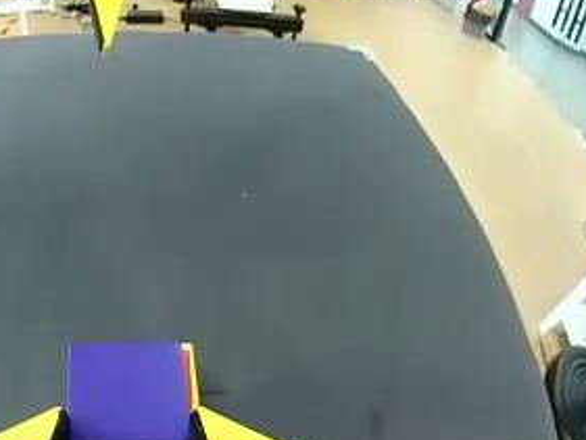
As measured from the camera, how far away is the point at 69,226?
30.2 cm

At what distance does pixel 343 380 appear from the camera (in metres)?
0.279

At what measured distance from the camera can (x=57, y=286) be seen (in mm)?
265

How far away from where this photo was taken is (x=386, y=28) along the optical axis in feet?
10.031

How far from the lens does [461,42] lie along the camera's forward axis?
11.090 ft

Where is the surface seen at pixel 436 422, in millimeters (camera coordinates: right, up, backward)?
(110, -134, -277)

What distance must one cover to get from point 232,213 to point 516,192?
2.044 meters

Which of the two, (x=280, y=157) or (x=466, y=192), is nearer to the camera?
(x=280, y=157)

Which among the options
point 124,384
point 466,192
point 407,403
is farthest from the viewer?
point 466,192

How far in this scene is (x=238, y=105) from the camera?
461 millimetres

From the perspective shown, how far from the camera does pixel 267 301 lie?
30.5 centimetres

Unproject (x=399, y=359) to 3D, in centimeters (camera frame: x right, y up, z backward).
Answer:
(8.1, -9.6, -30.2)

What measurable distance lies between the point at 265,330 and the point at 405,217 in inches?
7.29

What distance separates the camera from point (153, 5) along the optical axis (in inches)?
96.00

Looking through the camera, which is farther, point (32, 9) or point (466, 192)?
point (32, 9)

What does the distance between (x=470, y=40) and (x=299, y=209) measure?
12.832ft

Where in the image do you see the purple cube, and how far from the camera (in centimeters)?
(130, 393), 9.3 centimeters

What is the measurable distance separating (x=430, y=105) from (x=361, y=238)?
7.188ft
